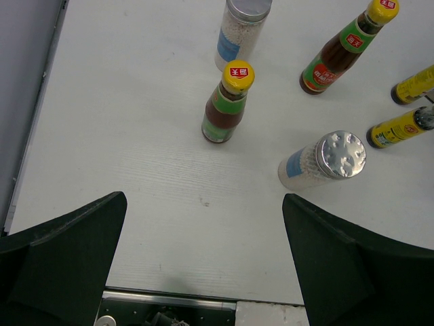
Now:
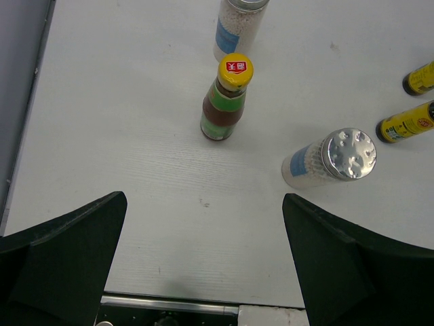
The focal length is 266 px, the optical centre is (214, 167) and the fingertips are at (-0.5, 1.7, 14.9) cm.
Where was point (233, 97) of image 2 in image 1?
[235, 100]
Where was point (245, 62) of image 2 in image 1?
[247, 68]
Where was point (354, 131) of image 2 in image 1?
[346, 133]
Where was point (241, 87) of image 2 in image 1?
[243, 90]
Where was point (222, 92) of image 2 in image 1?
[225, 95]
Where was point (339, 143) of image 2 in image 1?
[332, 144]
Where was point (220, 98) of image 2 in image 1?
[222, 101]
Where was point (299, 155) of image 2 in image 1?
[295, 157]
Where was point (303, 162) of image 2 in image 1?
[298, 163]
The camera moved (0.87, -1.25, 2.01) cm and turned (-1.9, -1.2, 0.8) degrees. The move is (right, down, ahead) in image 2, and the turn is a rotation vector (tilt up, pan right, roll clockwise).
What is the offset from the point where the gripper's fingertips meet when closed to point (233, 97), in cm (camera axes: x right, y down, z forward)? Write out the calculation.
Match in image 1: (235, 100)
Lens distortion: small
Corrected for the turn = (235, 100) rotated by (1.9, 1.2, -0.8) degrees = (240, 90)
Disparity in x = 240 − 233 = 7 px, too small to triangulate
Estimated depth ≈ 26.6 cm
Right of the camera = (x − centre x) × depth / focal length = (233 − 214) × 26.6 / 266 = 1.9 cm
Down from the camera = (y − centre y) × depth / focal length = (97 − 167) × 26.6 / 266 = -7.0 cm
Offset = (right, down, depth) − fingertips = (1.9, -7.0, 26.6) − (-0.5, 1.7, 14.9) = (2.4, -8.7, 11.7) cm
Between the fingers? no
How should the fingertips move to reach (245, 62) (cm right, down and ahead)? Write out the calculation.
Match in image 1: (247, 68)
Lens distortion: small
Corrected for the turn = (247, 68) rotated by (1.9, 1.2, -0.8) degrees = (252, 57)
Disparity in x = 252 − 245 = 7 px, too small to triangulate
Estimated depth ≈ 23.9 cm
Right of the camera = (x − centre x) × depth / focal length = (245 − 214) × 23.9 / 266 = 2.8 cm
Down from the camera = (y − centre y) × depth / focal length = (62 − 167) × 23.9 / 266 = -9.4 cm
Offset = (right, down, depth) − fingertips = (2.8, -9.4, 23.9) − (-0.5, 1.7, 14.9) = (3.3, -11.1, 9.0) cm
Between the fingers? no
